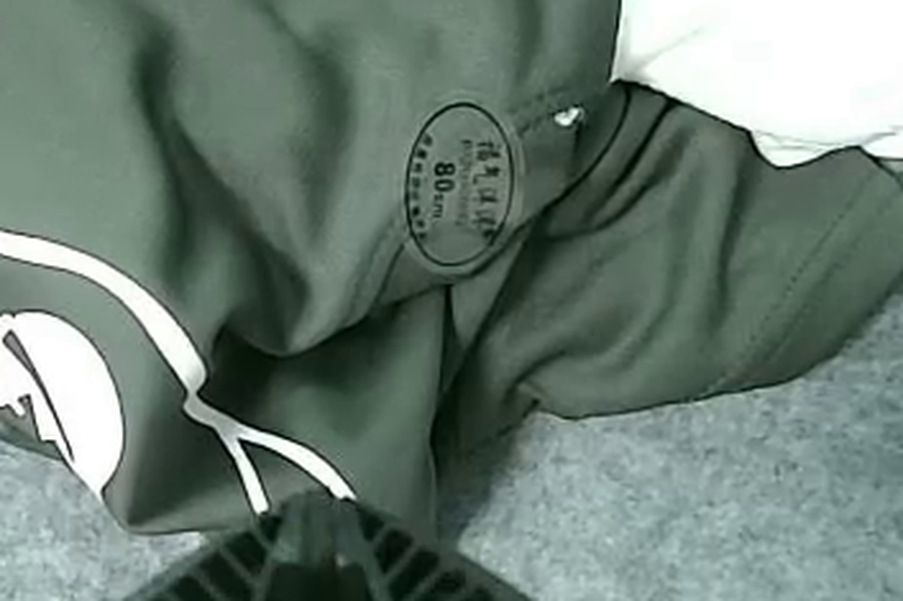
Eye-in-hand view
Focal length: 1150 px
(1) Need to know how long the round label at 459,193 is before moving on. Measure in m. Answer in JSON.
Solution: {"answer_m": 0.032}
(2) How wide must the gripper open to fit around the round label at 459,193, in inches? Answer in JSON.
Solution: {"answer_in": 0.8}
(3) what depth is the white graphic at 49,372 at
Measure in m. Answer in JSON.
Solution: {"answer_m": 0.224}
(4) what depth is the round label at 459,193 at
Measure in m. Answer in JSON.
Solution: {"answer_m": 0.225}
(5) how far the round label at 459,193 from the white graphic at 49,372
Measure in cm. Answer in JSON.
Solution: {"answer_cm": 8.7}
